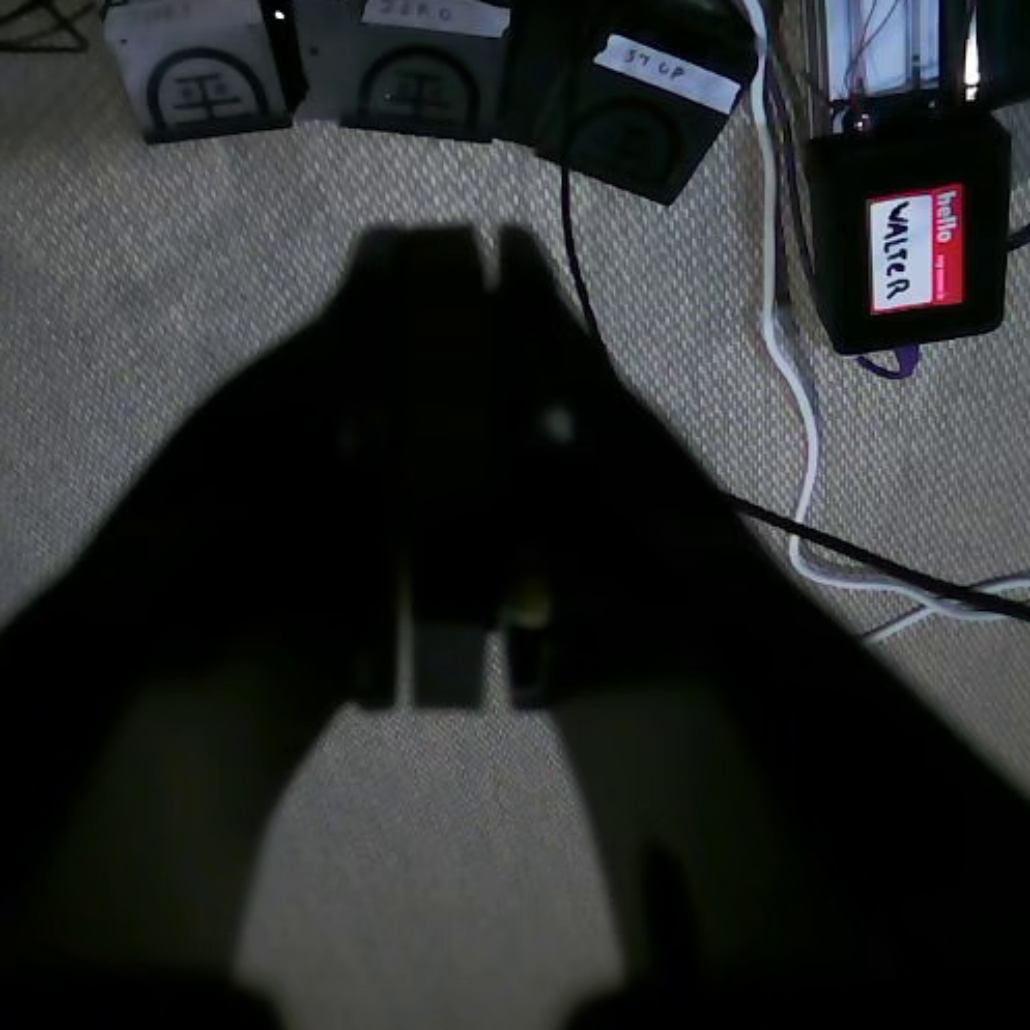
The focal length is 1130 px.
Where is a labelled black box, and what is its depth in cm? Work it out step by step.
Location: (912, 239)
Endpoints: (903, 122), (927, 342)
Span in pixels = sqrt((927 - 903)**2 + (342 - 122)**2) = 221 px
True span ~ 13.4 cm
Distance = focal length * true span / span in pixels = 1130 * 13.4 / 221 = 68.5 cm
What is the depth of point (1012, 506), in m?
0.86
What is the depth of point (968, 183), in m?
0.65
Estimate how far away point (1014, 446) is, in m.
0.83
